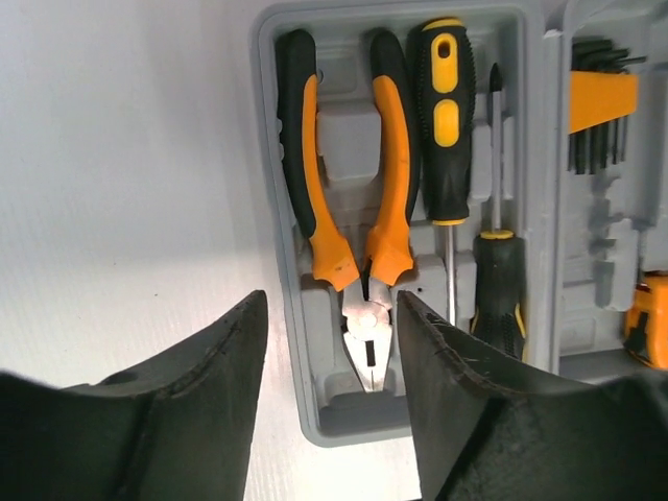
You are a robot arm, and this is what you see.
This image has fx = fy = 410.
Seen from the camera, the point at (278, 380) lies at a depth of 22 centimeters.
Seen from the camera, the point at (439, 444) lies at a depth of 9 centimeters.
Seen from the camera, the point at (144, 94) lies at a depth of 18 centimeters.
Seen from the camera, the point at (48, 309) lies at a depth of 19 centimeters.
